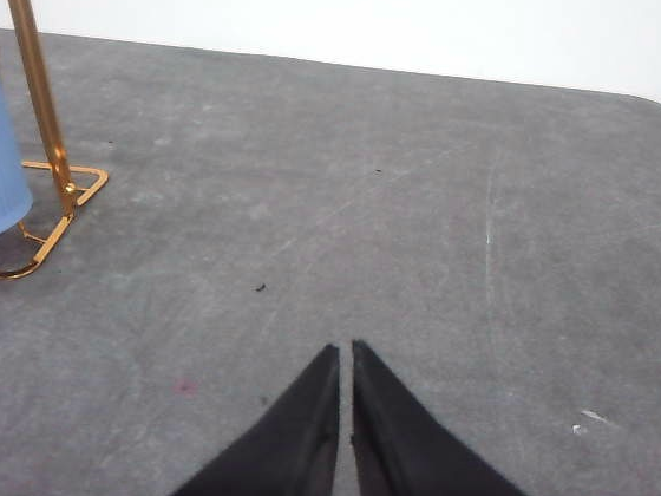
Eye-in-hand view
A string stretched from pixel x=410, y=109 to pixel x=647, y=206 would measure 25.4 cm.
Between pixel x=406, y=474 and pixel x=580, y=209, the one more in the foreground is pixel x=406, y=474.
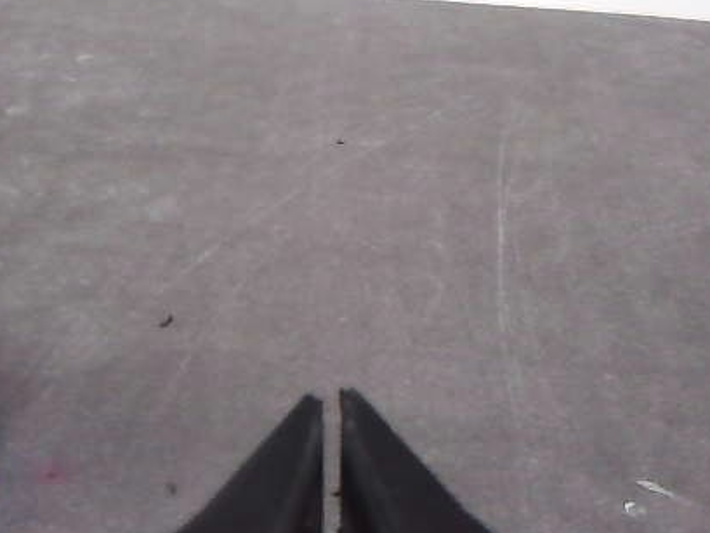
A string stretched from pixel x=495, y=282 to pixel x=684, y=228 would measure 12.2 cm.
Between pixel x=684, y=228 and pixel x=705, y=7, the one more in the foreground is pixel x=684, y=228.
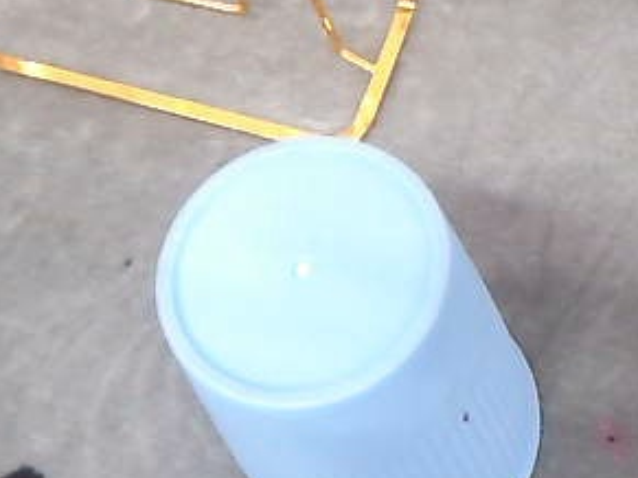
A string stretched from pixel x=268, y=457 to pixel x=235, y=376 would measure 2.9 cm.
Between pixel x=12, y=202 and pixel x=235, y=376, the one more in the foreground is pixel x=235, y=376.
